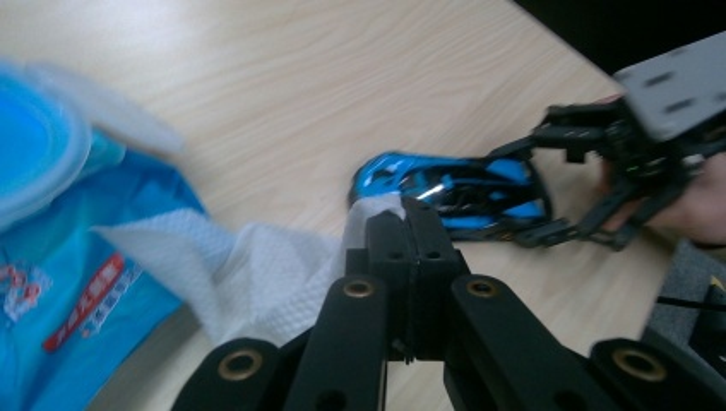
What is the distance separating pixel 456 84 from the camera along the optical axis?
377 mm

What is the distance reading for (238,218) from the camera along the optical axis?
0.24m

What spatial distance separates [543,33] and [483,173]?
0.32 m

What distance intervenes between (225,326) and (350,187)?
5.16 inches

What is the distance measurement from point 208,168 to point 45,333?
0.13 metres

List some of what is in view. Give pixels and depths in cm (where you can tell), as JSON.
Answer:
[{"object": "white wipe", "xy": [259, 268]}, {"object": "car", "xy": [454, 182], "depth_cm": 26.9}, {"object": "blue wet-wipe pack", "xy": [69, 257], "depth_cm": 16.0}]

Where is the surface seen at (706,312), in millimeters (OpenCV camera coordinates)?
(1106, 345, 1192)

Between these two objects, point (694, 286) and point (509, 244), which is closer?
point (509, 244)

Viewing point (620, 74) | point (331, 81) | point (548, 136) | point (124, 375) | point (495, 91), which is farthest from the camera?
point (495, 91)

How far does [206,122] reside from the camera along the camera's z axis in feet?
0.90

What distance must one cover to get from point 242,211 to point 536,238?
21.0cm

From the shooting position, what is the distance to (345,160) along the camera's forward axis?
0.956ft

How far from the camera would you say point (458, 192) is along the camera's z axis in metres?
0.27

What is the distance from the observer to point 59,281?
6.18 inches

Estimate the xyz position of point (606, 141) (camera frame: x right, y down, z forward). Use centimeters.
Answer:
(18.1, -4.8, 27.4)

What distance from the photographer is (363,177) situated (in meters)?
0.27

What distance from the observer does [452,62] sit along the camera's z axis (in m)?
0.39

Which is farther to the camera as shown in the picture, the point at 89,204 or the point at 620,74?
the point at 620,74
